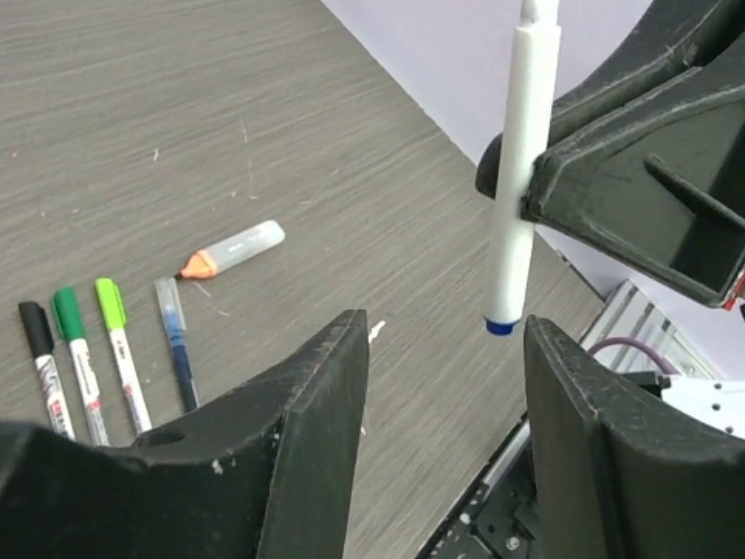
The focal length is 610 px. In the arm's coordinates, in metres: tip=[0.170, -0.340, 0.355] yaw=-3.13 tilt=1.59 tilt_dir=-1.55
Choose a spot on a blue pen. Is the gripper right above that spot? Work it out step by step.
Blue pen: at (171, 315)
Spot straight below the gripper: (443, 325)
Gap right in the picture: about -0.057 m
Gap up in the picture: about 0.178 m
Picture right, in the arm's axes = (cos(yaw), sin(yaw)) = (cos(-3.13), sin(-3.13)) = (-1.000, -0.012)
Picture up, in the arm's axes = (-sin(yaw), cos(yaw)) = (0.012, -1.000)
Move = gap right * picture right + gap up * picture up = -0.057 * (-1.000, -0.012) + 0.178 * (0.012, -1.000) = (0.059, -0.177) m
New position = tip + move = (0.170, -0.340) + (0.059, -0.177) = (0.229, -0.517) m
Distance to move = sqrt(0.059^2 + (-0.177)^2) = 0.187 m
Lined up (within 0.02 m)? 0.187 >= 0.02, so no
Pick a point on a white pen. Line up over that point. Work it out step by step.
White pen: at (536, 36)
Spot straight below the gripper: (443, 325)
Gap right in the picture: about -0.018 m (measured parallel to the ground, though from here the point appears right of the landing spot)
Gap up in the picture: about 0.019 m
Picture right, in the arm's axes = (cos(yaw), sin(yaw)) = (cos(-3.13), sin(-3.13)) = (-1.000, -0.012)
Picture up, in the arm's axes = (-sin(yaw), cos(yaw)) = (0.012, -1.000)
Move = gap right * picture right + gap up * picture up = -0.018 * (-1.000, -0.012) + 0.019 * (0.012, -1.000) = (0.018, -0.019) m
New position = tip + move = (0.170, -0.340) + (0.018, -0.019) = (0.188, -0.359) m
Distance to move = sqrt(0.018^2 + (-0.019)^2) = 0.026 m
Lined up before moving (within 0.02 m)? 0.026 >= 0.02, so no
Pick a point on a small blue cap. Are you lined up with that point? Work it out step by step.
Small blue cap: at (502, 330)
Spot straight below the gripper: (443, 325)
Gap right in the picture: about 0.012 m
Gap up in the picture: about -0.002 m
Picture right, in the arm's axes = (cos(yaw), sin(yaw)) = (cos(-3.13), sin(-3.13)) = (-1.000, -0.012)
Picture up, in the arm's axes = (-sin(yaw), cos(yaw)) = (0.012, -1.000)
Move = gap right * picture right + gap up * picture up = 0.012 * (-1.000, -0.012) + (-0.002) * (0.012, -1.000) = (-0.012, 0.002) m
New position = tip + move = (0.170, -0.340) + (-0.012, 0.002) = (0.158, -0.338) m
Distance to move = sqrt((-0.012)^2 + 0.002^2) = 0.012 m
Lined up (within 0.02 m)? 0.012 < 0.02, so yes
